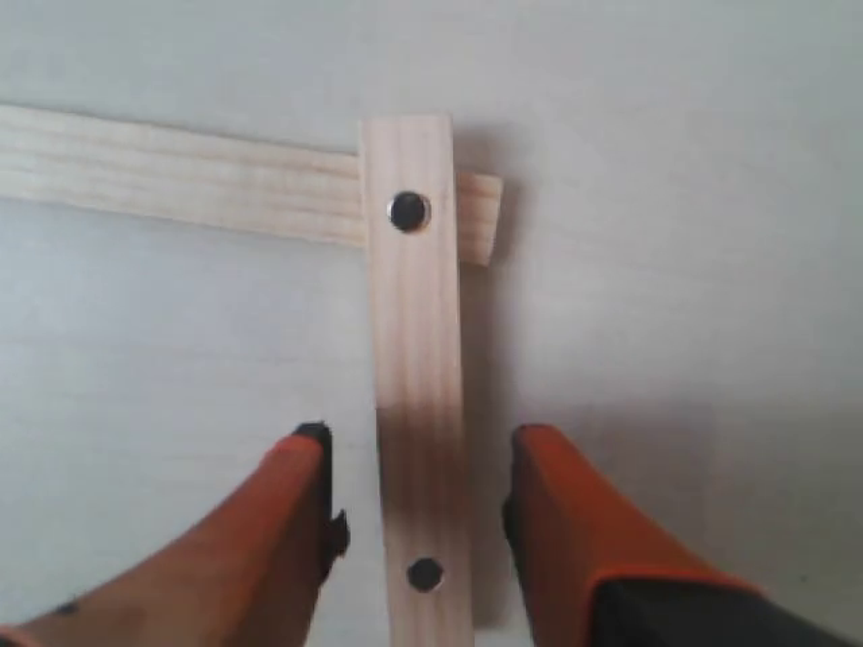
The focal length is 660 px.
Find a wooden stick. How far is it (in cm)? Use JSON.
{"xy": [406, 154], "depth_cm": 11.7}
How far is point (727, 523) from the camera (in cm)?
14.6
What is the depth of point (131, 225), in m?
0.135
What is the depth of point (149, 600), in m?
0.065
